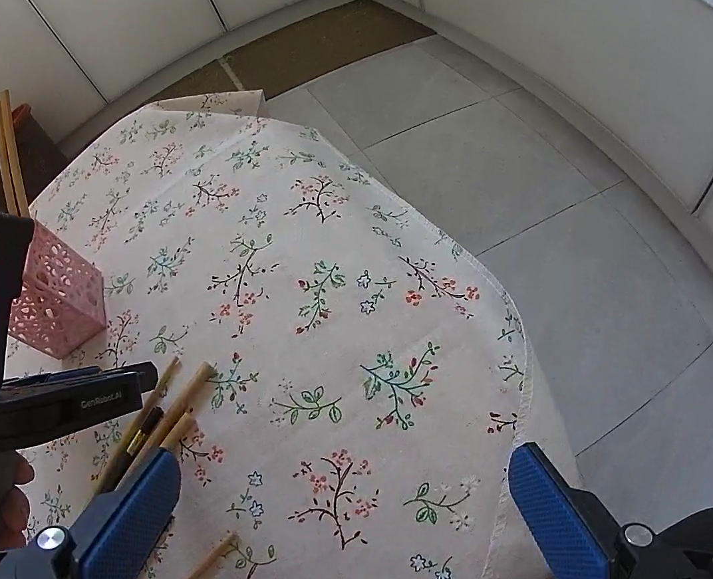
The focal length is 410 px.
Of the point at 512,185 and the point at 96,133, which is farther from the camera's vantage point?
the point at 96,133

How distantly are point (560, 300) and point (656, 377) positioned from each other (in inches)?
6.92

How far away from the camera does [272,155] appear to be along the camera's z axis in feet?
1.174

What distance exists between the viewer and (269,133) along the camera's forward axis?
0.380m

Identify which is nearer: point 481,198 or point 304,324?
point 304,324

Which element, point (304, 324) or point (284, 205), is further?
point (284, 205)

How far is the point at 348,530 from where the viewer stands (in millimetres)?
198

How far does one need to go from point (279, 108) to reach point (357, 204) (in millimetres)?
656

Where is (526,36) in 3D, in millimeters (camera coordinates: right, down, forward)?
(299, -457, 583)

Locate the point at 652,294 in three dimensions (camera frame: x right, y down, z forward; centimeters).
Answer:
(42.8, -0.6, 48.1)

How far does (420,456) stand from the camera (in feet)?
0.692

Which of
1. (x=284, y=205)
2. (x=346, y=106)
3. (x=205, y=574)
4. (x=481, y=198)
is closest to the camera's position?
(x=205, y=574)

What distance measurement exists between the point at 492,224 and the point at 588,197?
0.180m

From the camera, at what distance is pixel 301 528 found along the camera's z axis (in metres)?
0.204

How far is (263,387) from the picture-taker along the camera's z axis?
0.827 feet

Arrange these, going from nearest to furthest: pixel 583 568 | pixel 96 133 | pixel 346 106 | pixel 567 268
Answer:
pixel 583 568 → pixel 567 268 → pixel 346 106 → pixel 96 133

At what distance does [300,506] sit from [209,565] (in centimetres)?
7.5

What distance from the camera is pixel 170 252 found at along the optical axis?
330mm

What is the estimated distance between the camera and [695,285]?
0.469m

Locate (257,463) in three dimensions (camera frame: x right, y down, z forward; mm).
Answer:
(-61, 105, 228)

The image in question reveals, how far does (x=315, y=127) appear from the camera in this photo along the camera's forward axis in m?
0.785

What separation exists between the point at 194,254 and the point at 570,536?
0.322m

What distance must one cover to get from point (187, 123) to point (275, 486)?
16.03 inches
